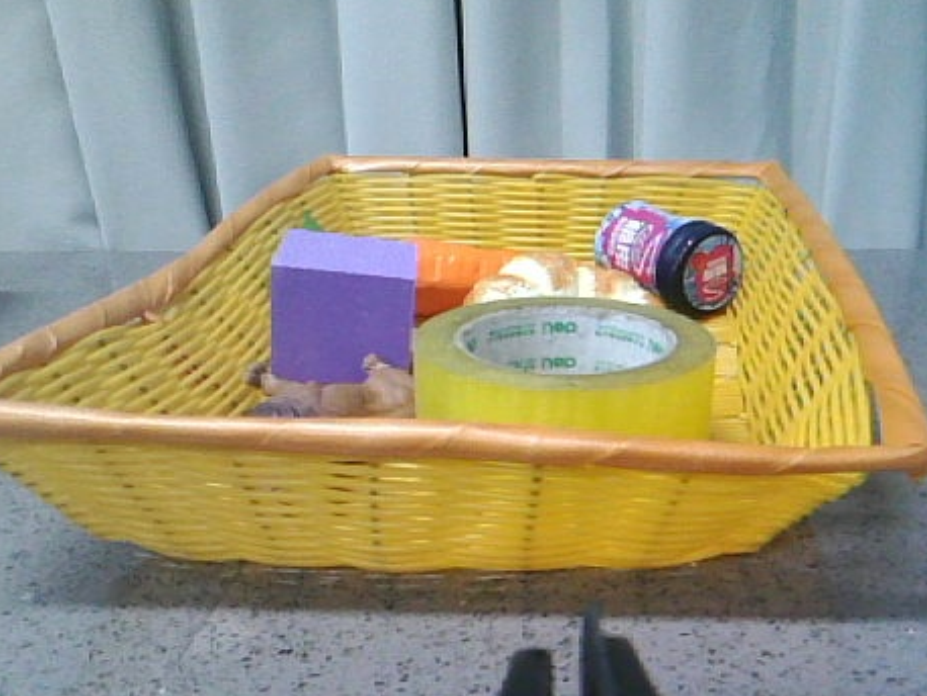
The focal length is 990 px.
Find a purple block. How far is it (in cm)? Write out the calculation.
Pixel: (341, 288)
Edge pixels: (272, 305), (413, 305)
Span in pixels = 413 − 272 = 141 px
Physical span ≈ 5.9 cm
Distance from the camera = focal length × physical span / span in pixels = 990 × 5.9 / 141 = 41.4 cm
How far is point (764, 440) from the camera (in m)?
0.38
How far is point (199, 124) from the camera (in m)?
0.75
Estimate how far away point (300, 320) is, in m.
0.42
